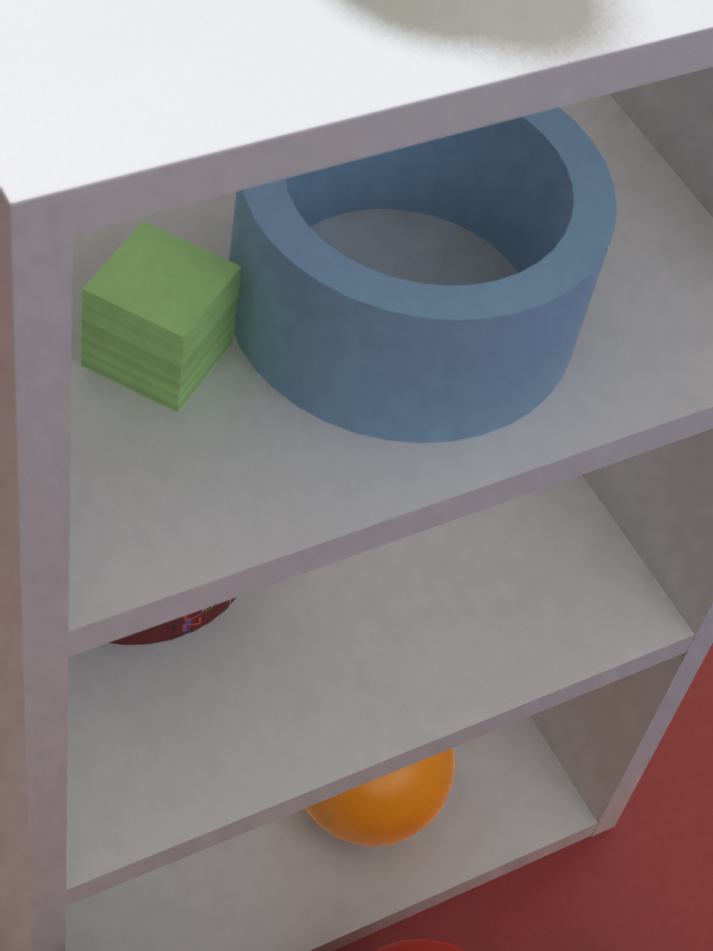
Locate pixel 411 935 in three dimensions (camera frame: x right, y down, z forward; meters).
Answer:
(0.022, 0.181, 0.708)

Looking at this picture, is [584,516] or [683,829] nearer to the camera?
[584,516]

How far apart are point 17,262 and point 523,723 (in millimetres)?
481

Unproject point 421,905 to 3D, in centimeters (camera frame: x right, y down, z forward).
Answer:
(2.5, 16.9, 71.0)

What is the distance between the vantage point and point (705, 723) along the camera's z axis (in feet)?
2.580

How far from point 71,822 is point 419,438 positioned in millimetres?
174

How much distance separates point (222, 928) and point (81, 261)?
0.986 ft

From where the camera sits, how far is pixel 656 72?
0.368 meters

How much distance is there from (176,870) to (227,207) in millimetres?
295

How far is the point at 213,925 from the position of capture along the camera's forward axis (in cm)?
68.8

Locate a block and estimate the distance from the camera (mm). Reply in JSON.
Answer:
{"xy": [159, 315], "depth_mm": 450}

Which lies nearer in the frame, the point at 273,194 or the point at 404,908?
the point at 273,194

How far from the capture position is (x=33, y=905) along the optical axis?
1.752 feet

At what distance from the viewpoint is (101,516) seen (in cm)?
44.7

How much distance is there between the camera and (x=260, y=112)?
0.331m

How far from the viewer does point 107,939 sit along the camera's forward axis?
2.228ft

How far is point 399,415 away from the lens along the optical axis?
1.527ft

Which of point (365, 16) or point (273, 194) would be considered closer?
point (365, 16)
